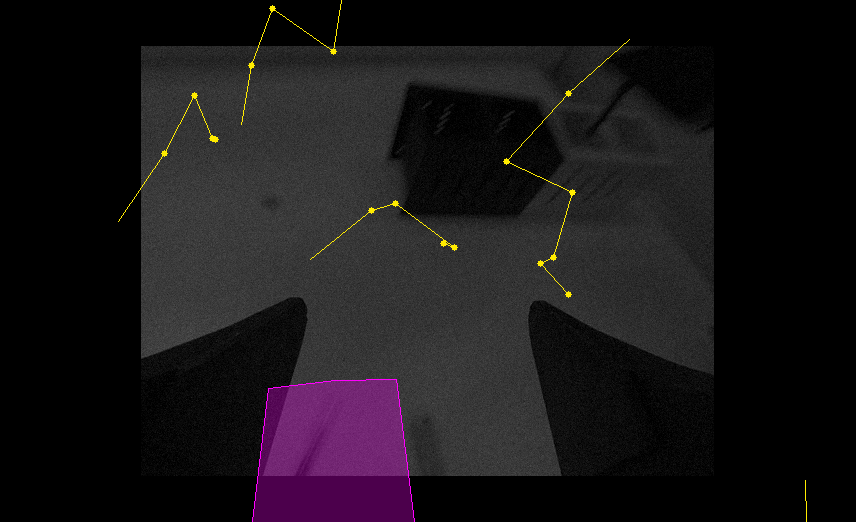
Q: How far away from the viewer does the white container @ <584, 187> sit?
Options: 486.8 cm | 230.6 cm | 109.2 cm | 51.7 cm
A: 51.7 cm
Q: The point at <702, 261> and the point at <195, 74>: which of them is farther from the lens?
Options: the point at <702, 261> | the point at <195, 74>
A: the point at <702, 261>
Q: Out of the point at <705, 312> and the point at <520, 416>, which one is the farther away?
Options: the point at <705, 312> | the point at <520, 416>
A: the point at <705, 312>
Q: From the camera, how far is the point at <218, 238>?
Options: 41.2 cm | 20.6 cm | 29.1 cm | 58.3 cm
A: 41.2 cm
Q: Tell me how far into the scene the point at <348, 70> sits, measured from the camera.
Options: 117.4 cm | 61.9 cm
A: 61.9 cm
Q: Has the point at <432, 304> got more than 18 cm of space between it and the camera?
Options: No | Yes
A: Yes
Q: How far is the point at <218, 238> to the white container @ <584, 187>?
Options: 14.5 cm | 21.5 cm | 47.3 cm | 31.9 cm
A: 47.3 cm
